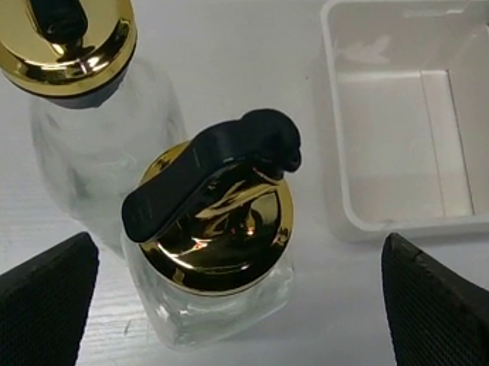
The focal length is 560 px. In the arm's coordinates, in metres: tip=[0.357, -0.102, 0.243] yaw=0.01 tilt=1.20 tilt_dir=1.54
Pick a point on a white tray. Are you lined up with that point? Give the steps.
White tray: at (417, 128)
Where the gripper would land if it went straight down: (235, 241)
Error right in the image ≈ 0.149 m
Error up in the image ≈ 0.136 m
Image right, in the arm's axes = (cos(yaw), sin(yaw)) = (cos(0.01), sin(0.01)) = (1.000, 0.010)
Image up, in the arm's axes = (-sin(yaw), cos(yaw)) = (-0.010, 1.000)
Move = error right × image right + error up × image up = 0.149 × (1.000, 0.010) + 0.136 × (-0.010, 1.000) = (0.148, 0.137) m
Target = tip + move = (0.357, -0.102) + (0.148, 0.137) = (0.505, 0.035) m
Length of the move = √(0.148² + 0.137²) = 0.202 m
Lined up (within 0.02 m)? 0.202 ≥ 0.02, so no
